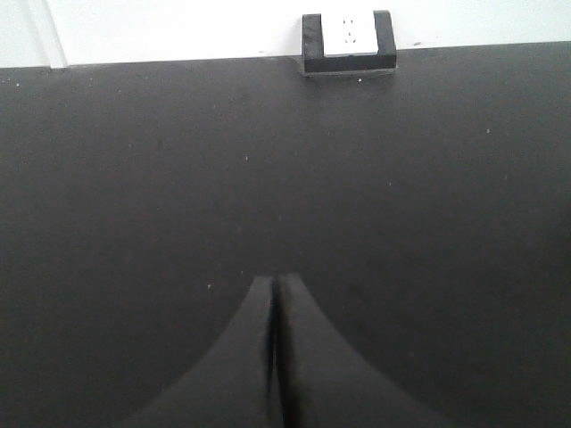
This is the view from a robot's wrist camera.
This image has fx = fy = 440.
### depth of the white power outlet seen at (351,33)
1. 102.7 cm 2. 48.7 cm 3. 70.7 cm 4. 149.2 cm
3

